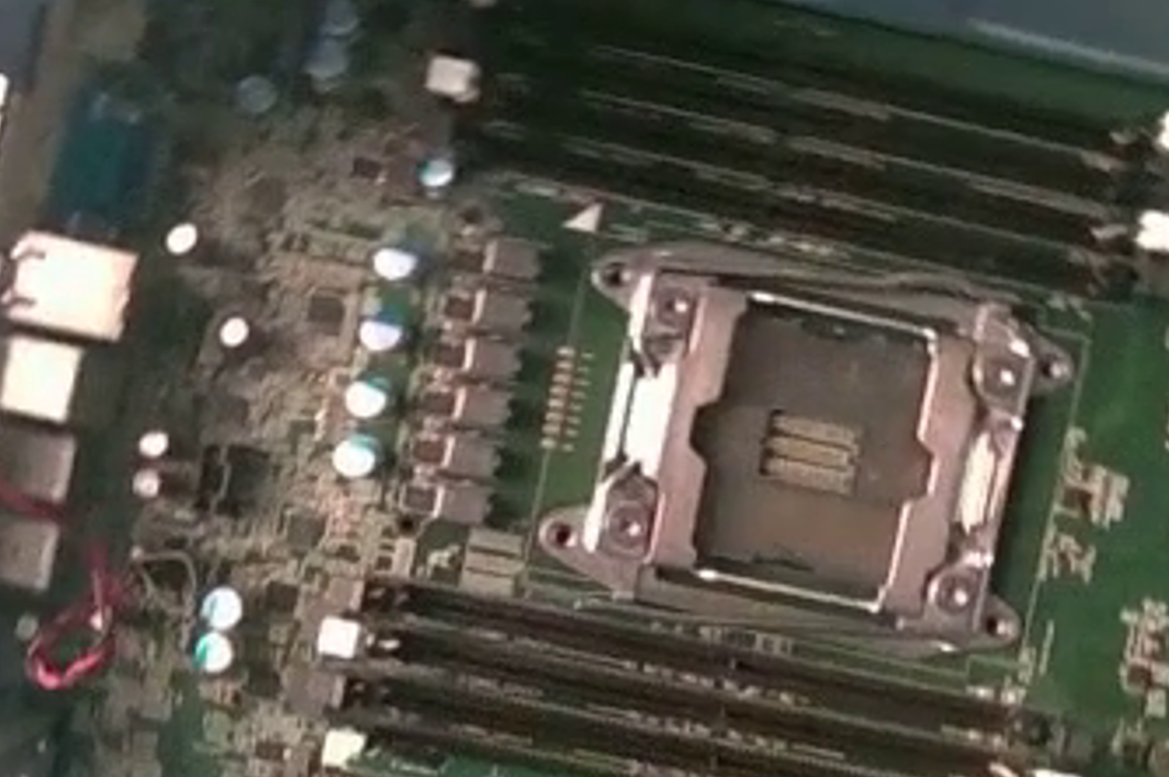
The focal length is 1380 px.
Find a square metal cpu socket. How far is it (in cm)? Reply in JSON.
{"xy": [810, 439], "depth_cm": 29.2}
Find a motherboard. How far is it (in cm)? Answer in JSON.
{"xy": [726, 467], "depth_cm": 29.0}
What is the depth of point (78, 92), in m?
0.278
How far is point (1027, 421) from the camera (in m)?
0.294
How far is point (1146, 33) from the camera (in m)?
0.270
